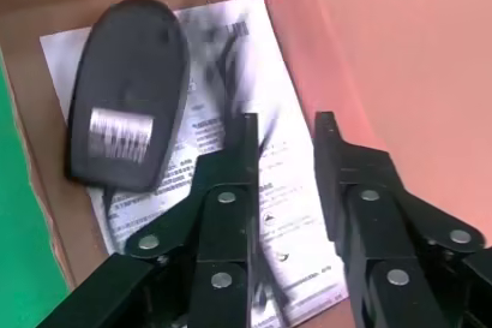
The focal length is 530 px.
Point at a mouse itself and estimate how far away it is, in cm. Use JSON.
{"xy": [129, 95], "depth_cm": 27.0}
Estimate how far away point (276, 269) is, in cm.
31.5
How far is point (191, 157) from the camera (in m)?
0.307
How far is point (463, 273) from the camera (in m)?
0.092
